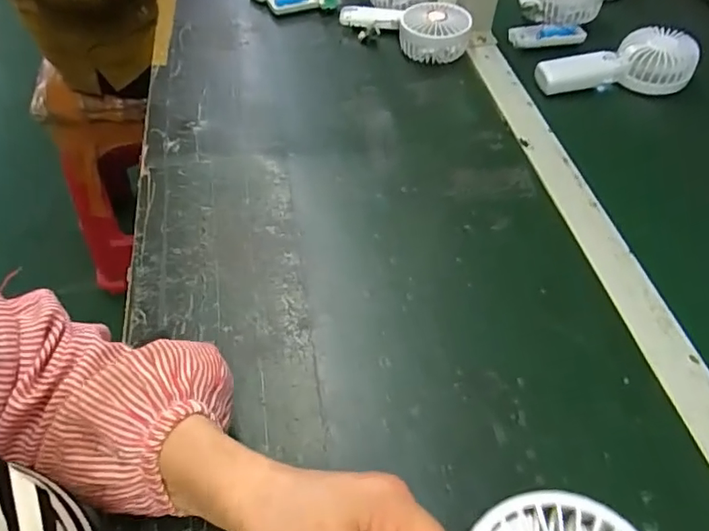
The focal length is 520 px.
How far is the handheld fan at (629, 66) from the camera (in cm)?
61.5
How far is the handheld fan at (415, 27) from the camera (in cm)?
66.3
